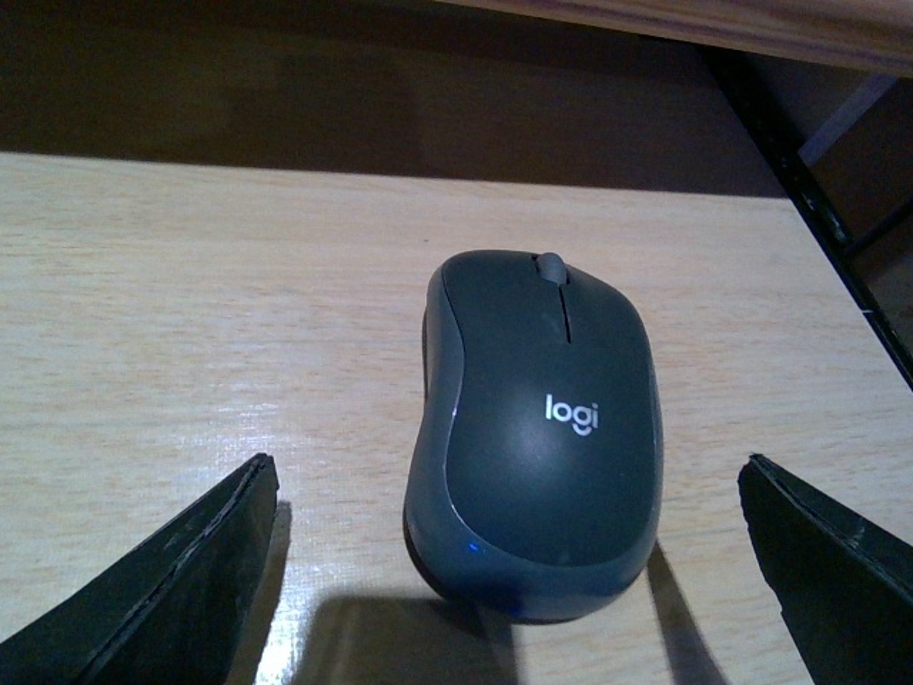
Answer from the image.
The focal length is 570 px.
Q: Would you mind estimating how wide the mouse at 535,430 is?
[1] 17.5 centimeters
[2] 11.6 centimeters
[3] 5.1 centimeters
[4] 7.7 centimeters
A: 3
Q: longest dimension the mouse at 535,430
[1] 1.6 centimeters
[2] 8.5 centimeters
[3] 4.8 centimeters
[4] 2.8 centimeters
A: 2
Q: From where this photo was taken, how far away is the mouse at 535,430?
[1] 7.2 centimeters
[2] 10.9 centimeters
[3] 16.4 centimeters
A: 2
